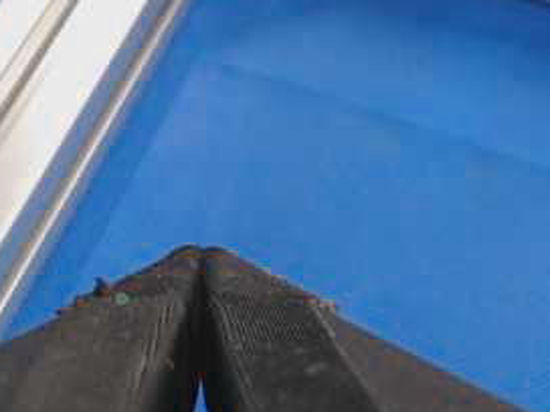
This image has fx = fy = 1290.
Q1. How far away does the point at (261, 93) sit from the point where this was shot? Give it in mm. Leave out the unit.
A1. 295

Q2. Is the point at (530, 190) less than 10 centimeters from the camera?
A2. no

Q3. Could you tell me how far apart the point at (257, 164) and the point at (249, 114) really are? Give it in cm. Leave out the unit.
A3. 1.5

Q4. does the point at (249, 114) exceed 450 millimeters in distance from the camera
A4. no

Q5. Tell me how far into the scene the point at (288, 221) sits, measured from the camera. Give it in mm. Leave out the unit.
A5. 272

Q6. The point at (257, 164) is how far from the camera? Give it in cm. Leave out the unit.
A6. 28.1

